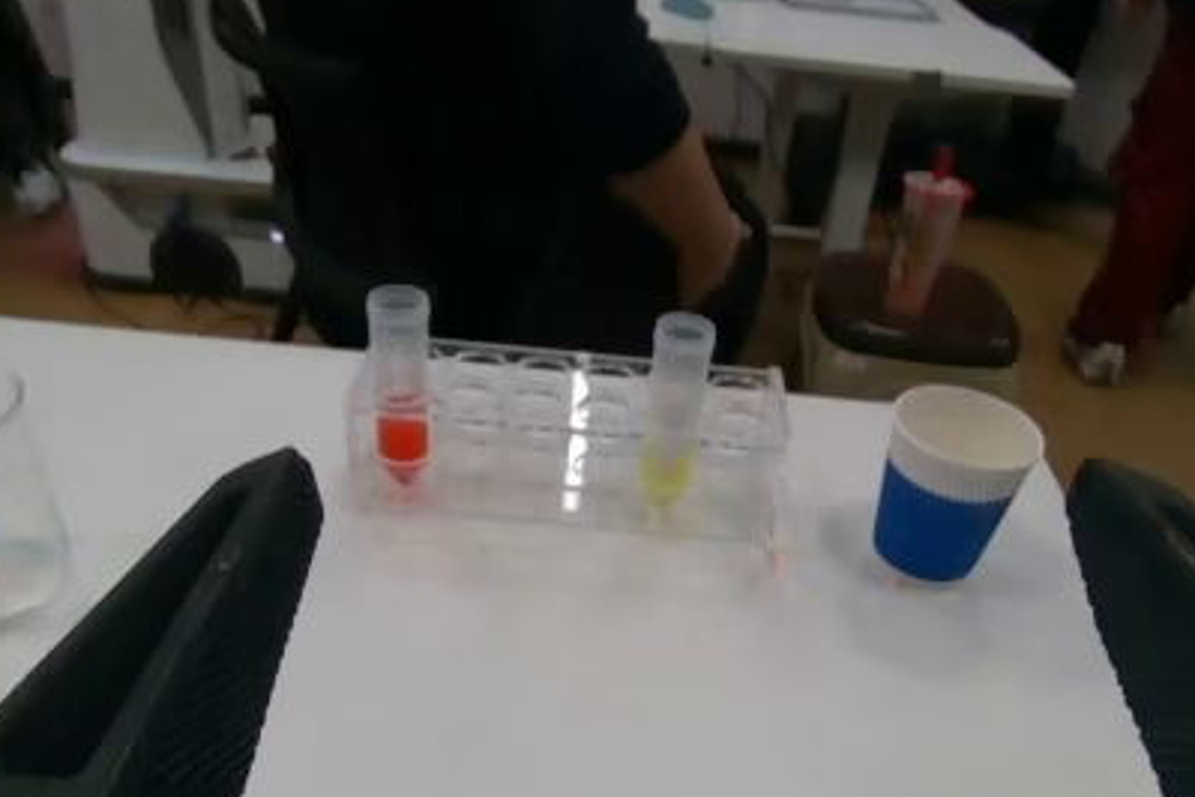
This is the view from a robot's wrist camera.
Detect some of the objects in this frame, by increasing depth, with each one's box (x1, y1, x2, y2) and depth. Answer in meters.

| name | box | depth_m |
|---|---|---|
| blue paper cup | [875, 387, 1045, 584] | 0.474 |
| plastic centrifuge tube | [365, 285, 431, 485] | 0.480 |
| plastic centrifuge tube | [641, 312, 716, 509] | 0.488 |
| clear test tube rack | [347, 342, 791, 548] | 0.552 |
| brown stool | [800, 255, 1021, 401] | 1.339 |

